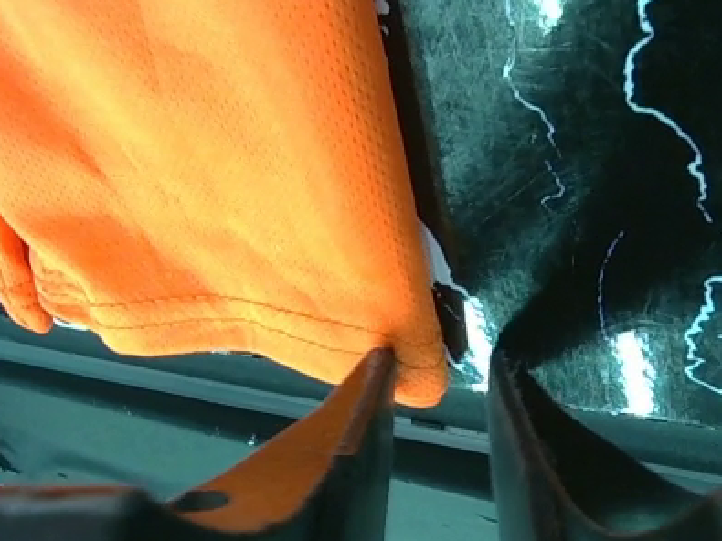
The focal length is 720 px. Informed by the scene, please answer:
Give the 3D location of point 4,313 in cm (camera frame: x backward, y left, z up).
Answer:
(-27.7, 12.9, -1.6)

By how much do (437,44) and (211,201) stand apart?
0.066m

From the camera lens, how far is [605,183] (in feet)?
0.348

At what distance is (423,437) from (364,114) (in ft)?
0.357

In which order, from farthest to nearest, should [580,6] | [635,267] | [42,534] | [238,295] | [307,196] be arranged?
1. [238,295]
2. [307,196]
3. [635,267]
4. [580,6]
5. [42,534]

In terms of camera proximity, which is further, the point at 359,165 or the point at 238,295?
the point at 238,295

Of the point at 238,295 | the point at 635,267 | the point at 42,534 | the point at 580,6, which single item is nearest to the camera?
the point at 42,534

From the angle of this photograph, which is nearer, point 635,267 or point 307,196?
point 635,267

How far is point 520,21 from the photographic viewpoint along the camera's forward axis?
9.6cm

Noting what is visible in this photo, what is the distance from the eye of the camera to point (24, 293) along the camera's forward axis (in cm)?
20.9

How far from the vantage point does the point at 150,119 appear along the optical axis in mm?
146

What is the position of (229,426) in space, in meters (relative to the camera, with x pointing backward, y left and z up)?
(-0.242, 0.043, -0.052)

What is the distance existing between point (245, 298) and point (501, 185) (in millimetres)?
74

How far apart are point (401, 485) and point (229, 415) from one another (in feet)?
0.224

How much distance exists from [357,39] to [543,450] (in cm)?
6.5

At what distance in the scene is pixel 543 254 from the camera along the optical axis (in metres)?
0.122

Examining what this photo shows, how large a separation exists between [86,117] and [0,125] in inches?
0.98

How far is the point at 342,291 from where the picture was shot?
5.77 inches

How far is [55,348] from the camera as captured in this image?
286 millimetres

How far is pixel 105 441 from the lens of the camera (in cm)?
30.8

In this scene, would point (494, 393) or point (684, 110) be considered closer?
point (684, 110)

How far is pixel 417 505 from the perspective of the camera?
207 mm

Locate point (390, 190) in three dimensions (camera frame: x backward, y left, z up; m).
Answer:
(-0.124, -0.005, 0.014)
